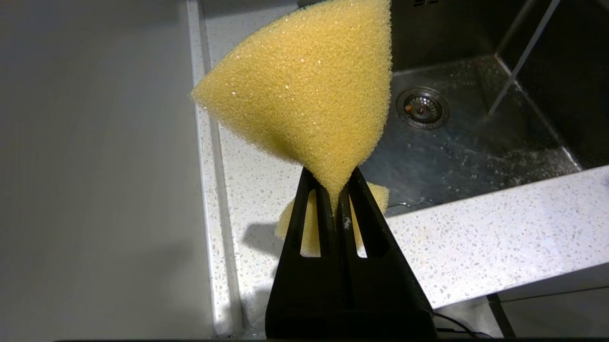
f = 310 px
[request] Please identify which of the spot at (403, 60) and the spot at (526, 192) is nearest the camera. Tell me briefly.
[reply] It looks like the spot at (526, 192) is nearer.
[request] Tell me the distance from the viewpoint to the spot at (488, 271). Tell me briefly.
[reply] It's 0.315 m away.
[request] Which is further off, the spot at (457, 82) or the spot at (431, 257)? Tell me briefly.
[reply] The spot at (457, 82) is more distant.
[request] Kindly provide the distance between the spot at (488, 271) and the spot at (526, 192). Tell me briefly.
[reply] About 0.110 m.
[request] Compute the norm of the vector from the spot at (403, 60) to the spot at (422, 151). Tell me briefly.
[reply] Just about 0.221 m.
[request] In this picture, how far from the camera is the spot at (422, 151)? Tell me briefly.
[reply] It's roughly 0.633 m from the lens.
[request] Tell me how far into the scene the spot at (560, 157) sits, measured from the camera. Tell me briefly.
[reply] Roughly 0.605 m.
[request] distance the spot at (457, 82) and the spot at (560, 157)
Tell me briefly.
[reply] I get 0.256 m.
